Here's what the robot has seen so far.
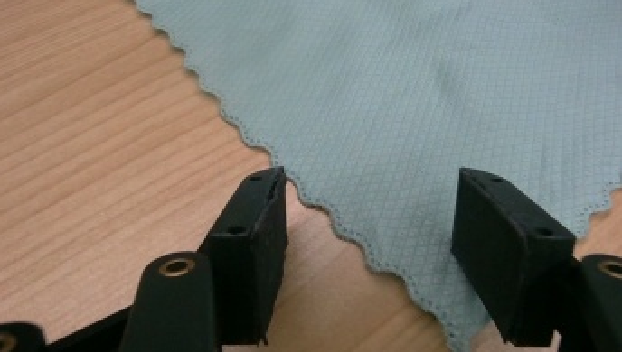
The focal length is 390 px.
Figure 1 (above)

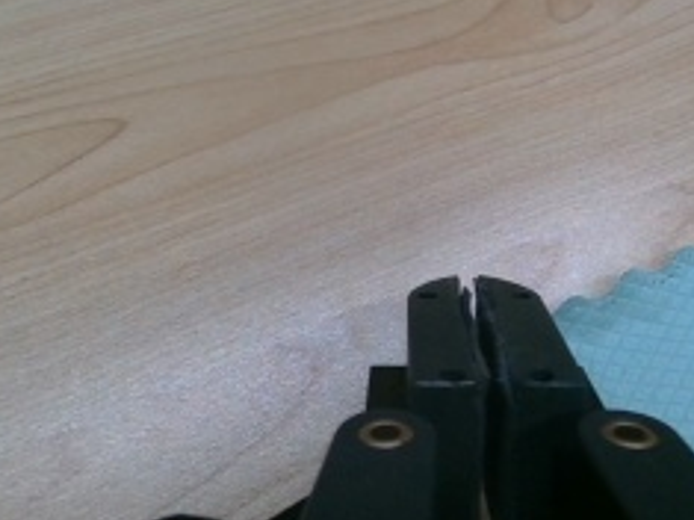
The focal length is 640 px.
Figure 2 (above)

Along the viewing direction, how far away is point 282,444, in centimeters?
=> 10.6
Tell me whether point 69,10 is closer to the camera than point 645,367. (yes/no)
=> No.
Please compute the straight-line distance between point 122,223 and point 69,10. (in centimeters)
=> 6.0
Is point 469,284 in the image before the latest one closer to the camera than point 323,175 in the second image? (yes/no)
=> Yes.
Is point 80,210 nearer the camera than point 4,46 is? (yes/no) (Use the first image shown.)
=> Yes.
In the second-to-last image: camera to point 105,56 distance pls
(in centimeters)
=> 15.3
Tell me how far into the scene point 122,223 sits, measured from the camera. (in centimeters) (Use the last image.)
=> 12.7
